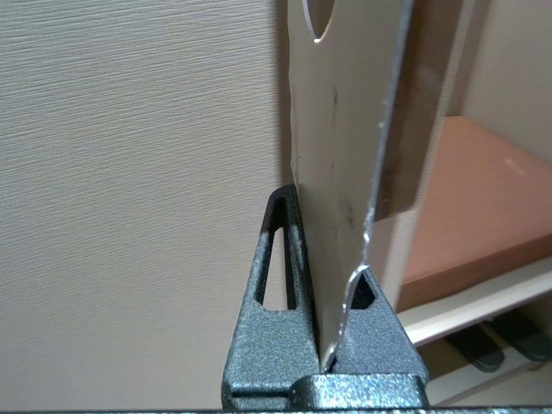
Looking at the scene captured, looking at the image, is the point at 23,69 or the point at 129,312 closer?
the point at 23,69

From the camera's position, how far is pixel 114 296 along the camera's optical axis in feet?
0.646

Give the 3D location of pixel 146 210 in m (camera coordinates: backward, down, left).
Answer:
(-0.175, 0.002, 0.061)

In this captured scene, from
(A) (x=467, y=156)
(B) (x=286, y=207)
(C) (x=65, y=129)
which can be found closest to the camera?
(B) (x=286, y=207)

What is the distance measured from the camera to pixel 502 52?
87.1cm

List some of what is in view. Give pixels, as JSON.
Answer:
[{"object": "sign", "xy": [342, 144]}]

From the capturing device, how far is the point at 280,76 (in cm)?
15.8

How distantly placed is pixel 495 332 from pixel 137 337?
3.495 feet

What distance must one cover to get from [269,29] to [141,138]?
6.8cm

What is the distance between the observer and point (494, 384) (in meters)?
0.971

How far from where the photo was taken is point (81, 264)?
17.8 centimetres

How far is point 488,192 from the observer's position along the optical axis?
2.495ft

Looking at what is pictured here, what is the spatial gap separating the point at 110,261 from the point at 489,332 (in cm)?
109.9

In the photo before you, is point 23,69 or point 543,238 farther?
point 543,238

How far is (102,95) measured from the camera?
5.47 inches

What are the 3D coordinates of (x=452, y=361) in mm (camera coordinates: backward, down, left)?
(-960, 400, -455)

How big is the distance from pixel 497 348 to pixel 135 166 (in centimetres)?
108.3

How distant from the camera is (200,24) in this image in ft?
0.453
